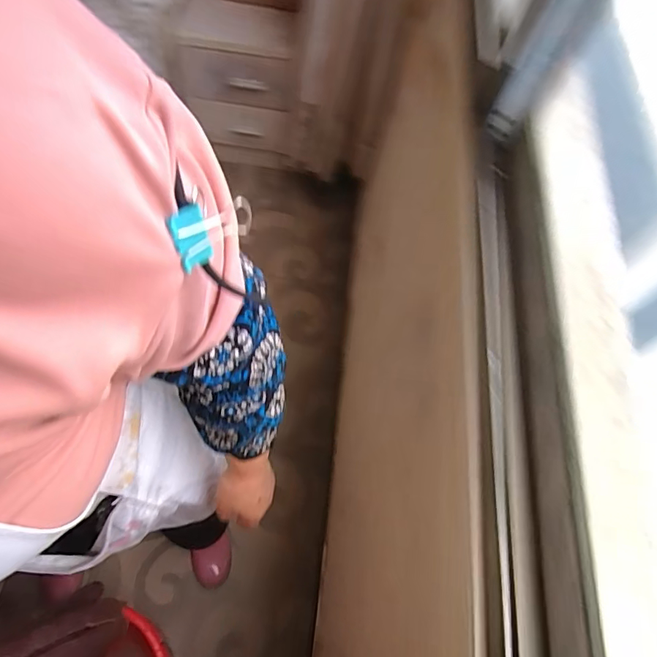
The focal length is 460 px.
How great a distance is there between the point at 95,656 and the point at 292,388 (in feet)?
2.99

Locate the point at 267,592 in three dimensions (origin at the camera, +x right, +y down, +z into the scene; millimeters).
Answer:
(-159, 672, 1084)

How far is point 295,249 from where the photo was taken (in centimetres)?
165.9

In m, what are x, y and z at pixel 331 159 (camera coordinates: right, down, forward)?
(-0.007, -0.533, 1.555)

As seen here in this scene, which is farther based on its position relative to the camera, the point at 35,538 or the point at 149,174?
the point at 35,538

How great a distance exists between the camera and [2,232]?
120mm

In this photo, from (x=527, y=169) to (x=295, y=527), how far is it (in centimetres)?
99.9

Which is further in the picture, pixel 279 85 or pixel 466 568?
pixel 279 85

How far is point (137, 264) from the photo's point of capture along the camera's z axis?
16.7cm

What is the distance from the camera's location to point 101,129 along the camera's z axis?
13.8 centimetres

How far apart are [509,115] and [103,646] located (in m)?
0.90

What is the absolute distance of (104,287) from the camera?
0.16 m

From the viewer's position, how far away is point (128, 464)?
1.376 feet

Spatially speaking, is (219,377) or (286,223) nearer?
(219,377)

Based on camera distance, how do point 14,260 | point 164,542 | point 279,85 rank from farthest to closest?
point 279,85 → point 164,542 → point 14,260

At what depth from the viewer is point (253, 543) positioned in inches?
45.80

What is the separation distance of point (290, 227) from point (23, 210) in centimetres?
165.9

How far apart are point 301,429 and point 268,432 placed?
89.7 cm

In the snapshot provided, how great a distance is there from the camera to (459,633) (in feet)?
2.25

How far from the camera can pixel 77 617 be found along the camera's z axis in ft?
1.93

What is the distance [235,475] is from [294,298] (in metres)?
1.07

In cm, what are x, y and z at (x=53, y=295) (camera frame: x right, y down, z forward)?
(-9.4, -1.1, 14.6)

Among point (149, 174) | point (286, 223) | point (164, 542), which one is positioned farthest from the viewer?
point (286, 223)
